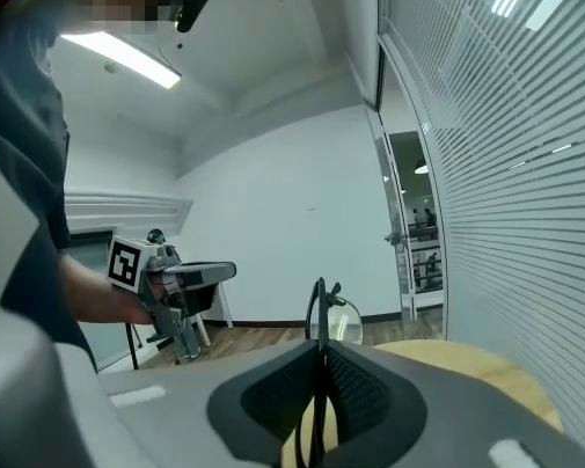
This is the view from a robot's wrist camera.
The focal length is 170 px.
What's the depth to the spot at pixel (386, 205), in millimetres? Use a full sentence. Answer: In this image, the depth of the spot at pixel (386, 205) is roughly 1583 millimetres.
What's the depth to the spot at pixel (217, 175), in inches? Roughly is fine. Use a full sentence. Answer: Relative to the camera, the spot at pixel (217, 175) sits at a depth of 95 inches.
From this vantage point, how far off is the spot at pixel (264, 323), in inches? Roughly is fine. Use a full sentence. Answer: The spot at pixel (264, 323) is at a depth of 86 inches.
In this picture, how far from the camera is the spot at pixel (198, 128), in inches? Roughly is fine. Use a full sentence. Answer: From the viewpoint of this photo, the spot at pixel (198, 128) is 103 inches away.
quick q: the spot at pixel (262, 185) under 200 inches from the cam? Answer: Yes
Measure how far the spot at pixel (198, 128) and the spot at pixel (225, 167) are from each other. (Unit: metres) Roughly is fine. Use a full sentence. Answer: Taking depth into account, the spot at pixel (198, 128) and the spot at pixel (225, 167) are 1.09 metres apart.
